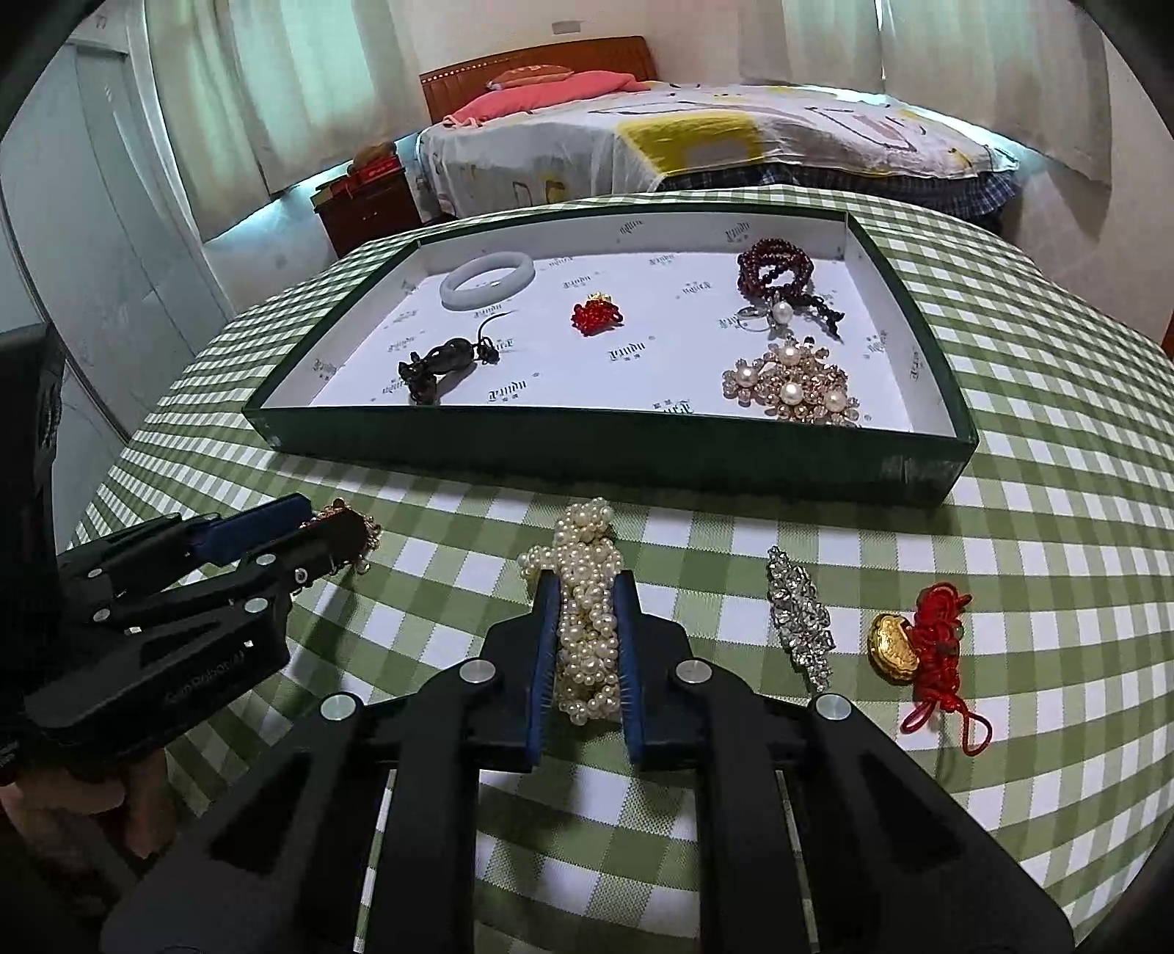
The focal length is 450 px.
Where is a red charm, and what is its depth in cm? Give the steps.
Location: (596, 312)
Opposite edges: (571, 322), (615, 306)
Apparent span = sqrt((615 - 571)**2 + (322 - 306)**2) = 47 px
Physical span ~ 2.5 cm
Distance = focal length * physical span / apparent span = 450 * 2.5 / 47 = 23.9 cm
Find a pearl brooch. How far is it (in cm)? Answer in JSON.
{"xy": [585, 558], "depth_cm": 13.1}
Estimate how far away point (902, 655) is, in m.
0.096
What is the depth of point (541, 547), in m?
0.137
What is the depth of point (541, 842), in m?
0.089
